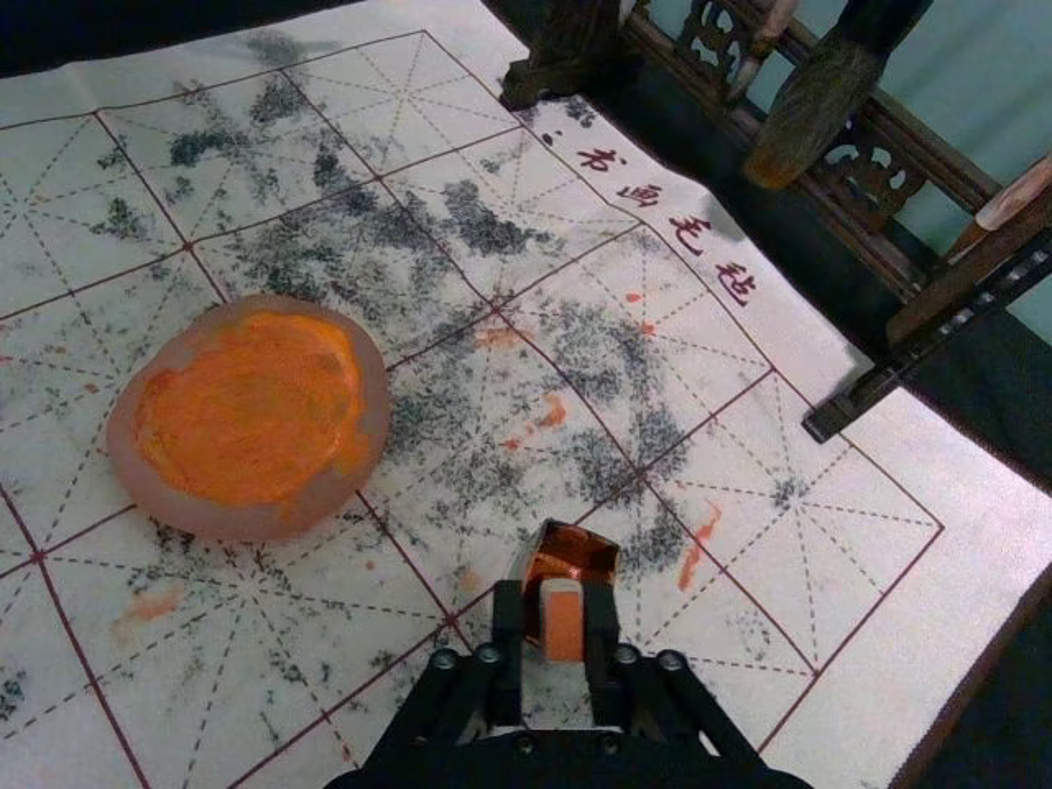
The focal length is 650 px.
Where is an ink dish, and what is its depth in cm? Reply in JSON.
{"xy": [216, 520], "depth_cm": 21.7}
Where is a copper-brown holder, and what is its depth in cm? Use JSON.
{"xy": [576, 543], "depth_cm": 20.6}
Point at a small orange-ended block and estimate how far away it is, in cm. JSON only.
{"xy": [562, 625], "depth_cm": 14.8}
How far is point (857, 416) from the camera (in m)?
0.283
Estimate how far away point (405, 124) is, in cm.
35.5
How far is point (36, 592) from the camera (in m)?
0.209
